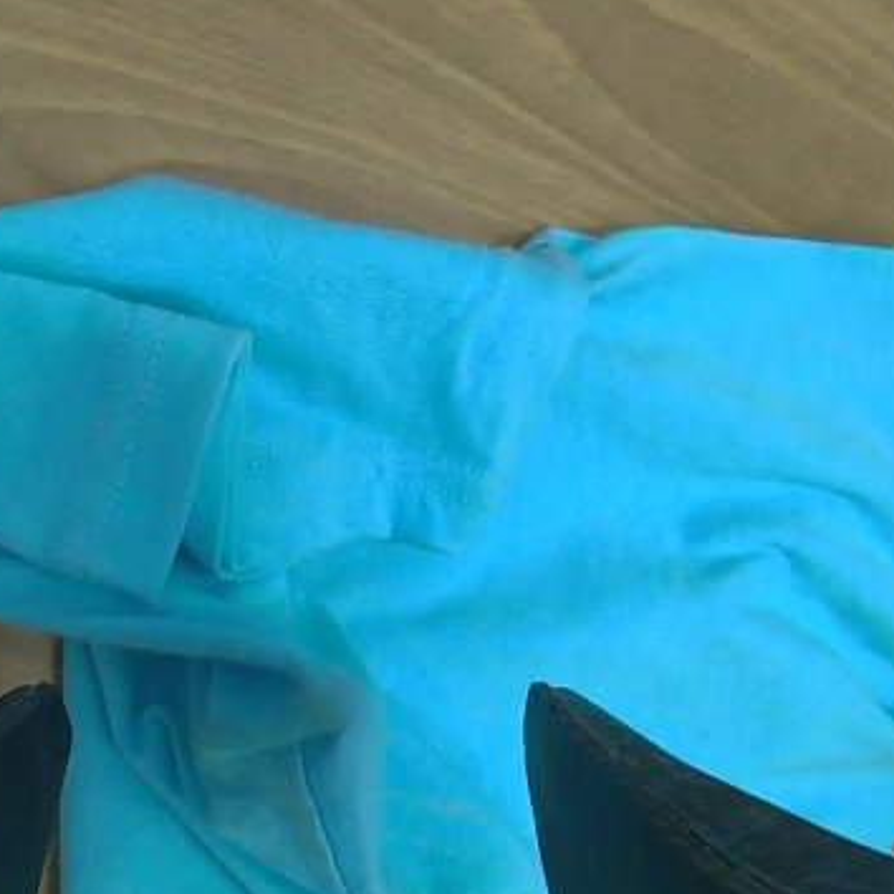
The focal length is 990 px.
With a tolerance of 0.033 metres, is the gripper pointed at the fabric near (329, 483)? Yes
